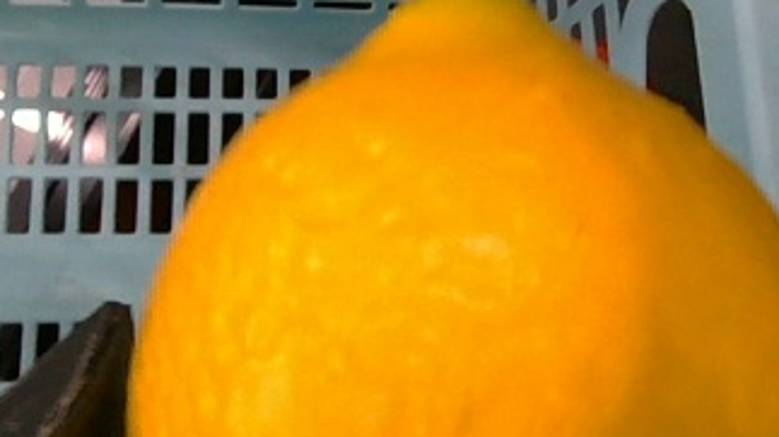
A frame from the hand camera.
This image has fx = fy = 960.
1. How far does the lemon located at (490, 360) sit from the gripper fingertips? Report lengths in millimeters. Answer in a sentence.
It measures 36 millimeters.
